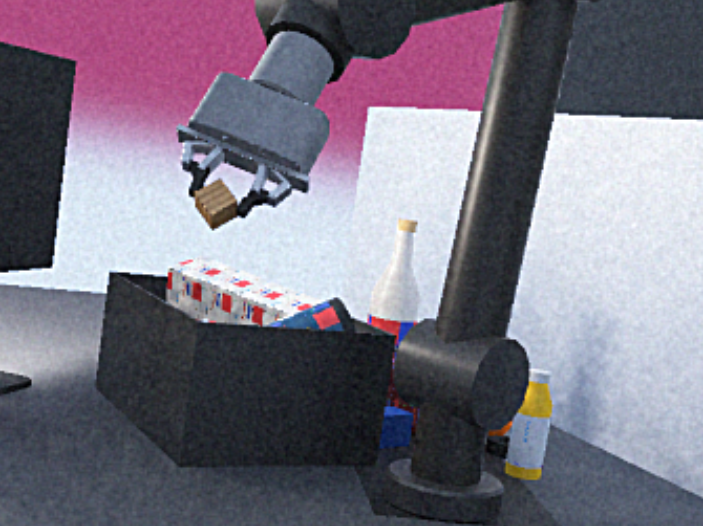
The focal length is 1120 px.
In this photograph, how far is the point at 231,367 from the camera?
4.282ft

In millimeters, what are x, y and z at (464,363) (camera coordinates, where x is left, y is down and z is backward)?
(-123, 109, -1211)

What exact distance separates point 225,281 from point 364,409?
27.2 centimetres

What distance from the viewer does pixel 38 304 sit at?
2.27 m

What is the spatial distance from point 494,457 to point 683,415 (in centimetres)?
31.0

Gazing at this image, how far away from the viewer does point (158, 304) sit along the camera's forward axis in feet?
4.62

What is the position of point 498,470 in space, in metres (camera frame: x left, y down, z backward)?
(-0.195, 0.277, -1.480)

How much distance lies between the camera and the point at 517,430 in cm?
145.8

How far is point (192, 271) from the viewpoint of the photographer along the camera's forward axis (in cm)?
154.0

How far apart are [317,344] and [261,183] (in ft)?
1.32

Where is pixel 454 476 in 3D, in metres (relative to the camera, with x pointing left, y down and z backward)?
(-0.115, 0.239, -1.244)

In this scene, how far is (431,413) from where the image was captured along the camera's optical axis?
1.25m

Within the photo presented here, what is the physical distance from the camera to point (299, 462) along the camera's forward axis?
4.471 ft

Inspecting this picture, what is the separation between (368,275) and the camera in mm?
2681

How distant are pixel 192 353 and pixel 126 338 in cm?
25.3

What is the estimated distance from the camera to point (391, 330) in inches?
66.39
